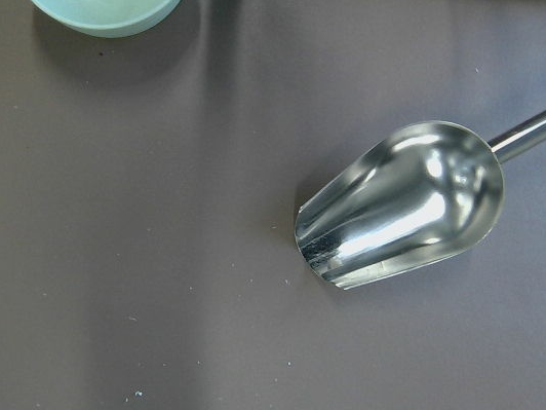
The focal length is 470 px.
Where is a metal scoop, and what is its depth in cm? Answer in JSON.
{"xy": [403, 216], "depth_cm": 34.9}
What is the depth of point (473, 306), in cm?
36.6
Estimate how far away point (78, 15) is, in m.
0.357
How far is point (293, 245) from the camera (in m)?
0.372
